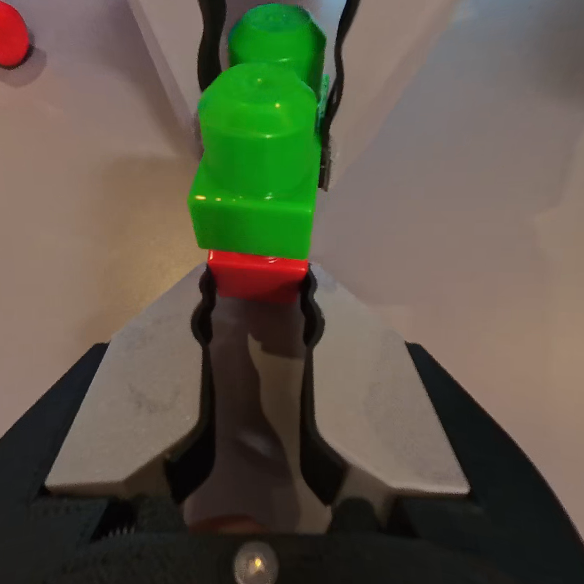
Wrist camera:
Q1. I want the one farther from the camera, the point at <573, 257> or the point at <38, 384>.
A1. Farther: the point at <573, 257>

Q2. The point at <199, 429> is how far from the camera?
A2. Close to 0.070 metres.

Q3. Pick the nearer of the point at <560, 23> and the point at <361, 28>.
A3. Looks like the point at <361, 28>.

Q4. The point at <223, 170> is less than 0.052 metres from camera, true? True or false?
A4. false

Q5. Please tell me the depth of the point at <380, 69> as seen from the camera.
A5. Its depth is about 0.091 metres.

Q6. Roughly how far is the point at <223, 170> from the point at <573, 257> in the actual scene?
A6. Roughly 0.155 metres in a straight line.

